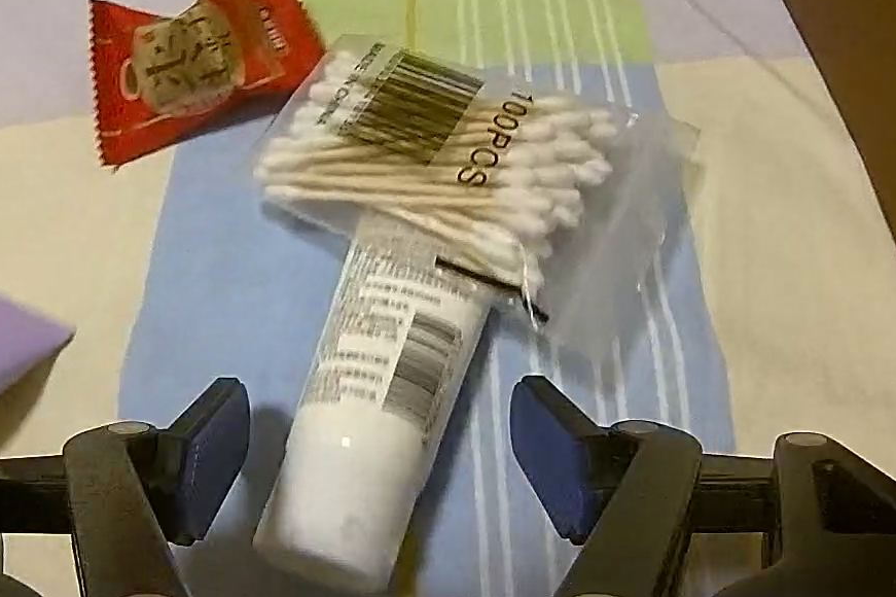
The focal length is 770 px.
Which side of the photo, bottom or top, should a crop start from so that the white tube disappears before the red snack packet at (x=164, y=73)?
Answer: Bottom.
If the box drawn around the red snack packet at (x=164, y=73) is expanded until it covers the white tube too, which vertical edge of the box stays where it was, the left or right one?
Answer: Left.
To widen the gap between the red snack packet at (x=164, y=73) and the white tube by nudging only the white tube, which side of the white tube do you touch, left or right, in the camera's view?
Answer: Left.
